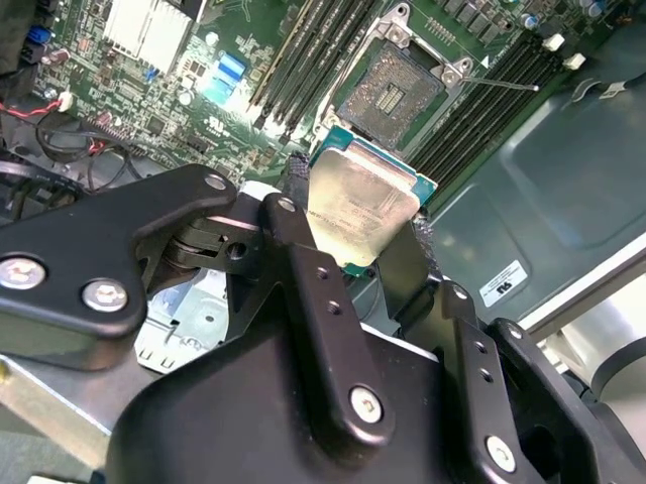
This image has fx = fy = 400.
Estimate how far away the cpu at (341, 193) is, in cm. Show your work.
Physical size ≈ 4.0 cm
Edge pixels: (310, 173), (397, 230)
Size in pixels = √((397 - 310)² + (230 - 173)²) = 104 px
Distance = focal length · physical size / size in pixels = 400 · 4.0 / 104 = 15.4 cm
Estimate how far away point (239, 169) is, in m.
0.318
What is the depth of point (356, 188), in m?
0.142
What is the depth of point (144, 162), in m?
0.328
